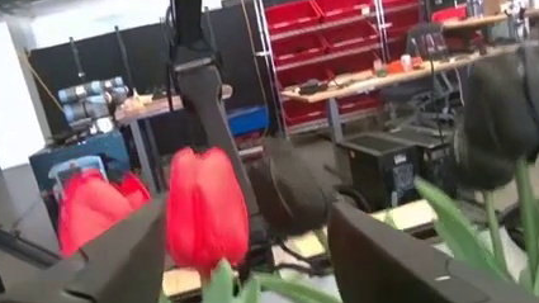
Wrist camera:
When the green stem at (521, 166) is dragged toward the photo's centre, which side of it leads, left or right?

left

To tow the green stem at (521, 166) closer to the centre of the photo, which side of it should the rope be tied to, left or right?

left

